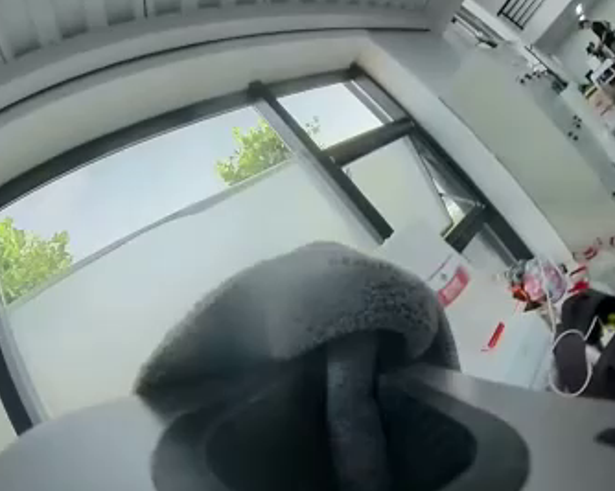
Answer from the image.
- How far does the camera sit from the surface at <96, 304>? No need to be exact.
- ~1.0 m
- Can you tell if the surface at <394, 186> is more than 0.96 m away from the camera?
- Yes
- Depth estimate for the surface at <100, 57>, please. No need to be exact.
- ~0.9 m
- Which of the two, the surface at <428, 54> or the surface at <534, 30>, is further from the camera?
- The surface at <534, 30>
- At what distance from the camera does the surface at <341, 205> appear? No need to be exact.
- ~1.5 m
